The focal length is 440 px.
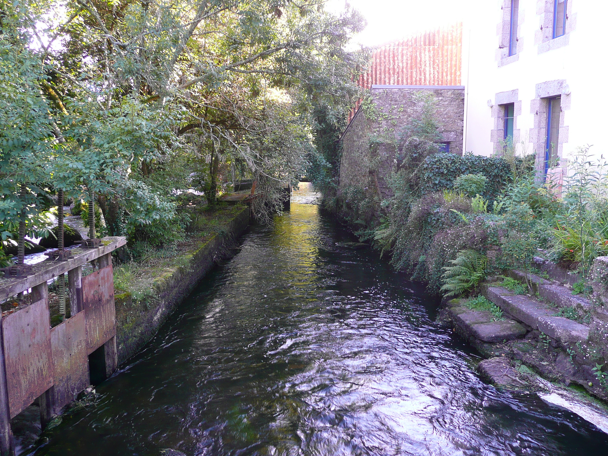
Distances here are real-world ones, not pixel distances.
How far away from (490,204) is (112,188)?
8.14 m

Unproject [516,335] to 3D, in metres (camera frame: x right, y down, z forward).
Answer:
(2.97, 1.50, 6.24)

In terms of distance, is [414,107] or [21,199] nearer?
[21,199]

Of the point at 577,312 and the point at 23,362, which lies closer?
the point at 23,362

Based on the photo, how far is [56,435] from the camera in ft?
14.6

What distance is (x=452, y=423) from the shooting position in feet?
15.8

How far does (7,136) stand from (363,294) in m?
6.96

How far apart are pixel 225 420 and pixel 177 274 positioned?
4105 mm

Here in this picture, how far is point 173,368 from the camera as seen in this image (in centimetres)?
608

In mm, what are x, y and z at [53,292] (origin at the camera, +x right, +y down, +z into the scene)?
(-4003, 1026, 6958)

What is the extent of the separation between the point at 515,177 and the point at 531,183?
99cm

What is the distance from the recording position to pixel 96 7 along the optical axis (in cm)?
902

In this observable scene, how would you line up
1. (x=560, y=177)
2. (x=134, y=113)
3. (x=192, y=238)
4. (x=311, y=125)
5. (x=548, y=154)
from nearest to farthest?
(x=134, y=113)
(x=560, y=177)
(x=548, y=154)
(x=192, y=238)
(x=311, y=125)

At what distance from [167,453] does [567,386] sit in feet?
14.9

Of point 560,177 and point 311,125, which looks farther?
point 311,125

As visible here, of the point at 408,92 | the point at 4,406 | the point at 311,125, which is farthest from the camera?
the point at 311,125

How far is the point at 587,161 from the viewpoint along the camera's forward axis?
6.43 metres

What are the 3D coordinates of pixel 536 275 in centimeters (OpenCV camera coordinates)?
(360, 74, 692)

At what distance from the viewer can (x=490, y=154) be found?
38.0ft

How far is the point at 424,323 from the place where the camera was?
768cm

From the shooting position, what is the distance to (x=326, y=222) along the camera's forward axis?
63.5ft

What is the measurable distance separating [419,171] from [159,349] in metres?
7.61

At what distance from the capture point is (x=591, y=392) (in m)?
4.96
